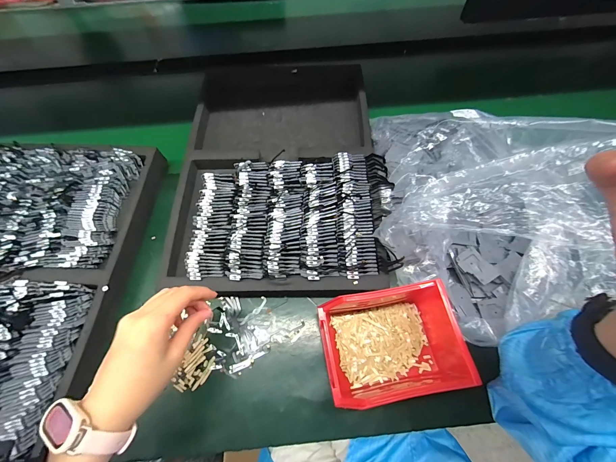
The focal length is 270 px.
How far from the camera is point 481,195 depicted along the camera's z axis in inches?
10.20

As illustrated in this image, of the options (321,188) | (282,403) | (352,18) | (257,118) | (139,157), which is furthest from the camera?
(352,18)

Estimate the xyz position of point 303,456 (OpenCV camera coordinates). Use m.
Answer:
(-0.007, 0.354, 0.422)

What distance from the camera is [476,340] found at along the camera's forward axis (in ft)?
1.053

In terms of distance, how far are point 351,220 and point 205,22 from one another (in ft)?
3.026

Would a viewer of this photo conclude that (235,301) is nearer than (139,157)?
Yes

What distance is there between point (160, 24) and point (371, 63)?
0.772 metres

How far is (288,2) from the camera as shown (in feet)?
2.756

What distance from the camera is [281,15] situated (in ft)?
2.836

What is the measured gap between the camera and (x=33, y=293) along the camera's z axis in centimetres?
33.6

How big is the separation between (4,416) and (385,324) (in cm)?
42.9

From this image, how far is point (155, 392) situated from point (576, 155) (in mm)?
411

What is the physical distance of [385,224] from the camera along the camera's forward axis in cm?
31.9

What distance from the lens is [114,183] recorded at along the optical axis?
404 mm

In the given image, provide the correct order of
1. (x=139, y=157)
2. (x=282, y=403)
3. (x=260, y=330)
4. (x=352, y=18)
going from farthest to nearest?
(x=352, y=18)
(x=139, y=157)
(x=260, y=330)
(x=282, y=403)

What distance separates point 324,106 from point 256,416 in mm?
486

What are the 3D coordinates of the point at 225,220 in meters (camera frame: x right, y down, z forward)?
(-0.116, -0.015, 0.379)

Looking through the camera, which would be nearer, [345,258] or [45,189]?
[345,258]

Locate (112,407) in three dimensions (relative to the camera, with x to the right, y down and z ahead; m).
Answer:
(-0.150, 0.135, 0.206)

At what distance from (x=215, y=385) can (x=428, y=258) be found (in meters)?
0.308

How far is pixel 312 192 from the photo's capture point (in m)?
0.379

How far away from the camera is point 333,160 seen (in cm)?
41.0
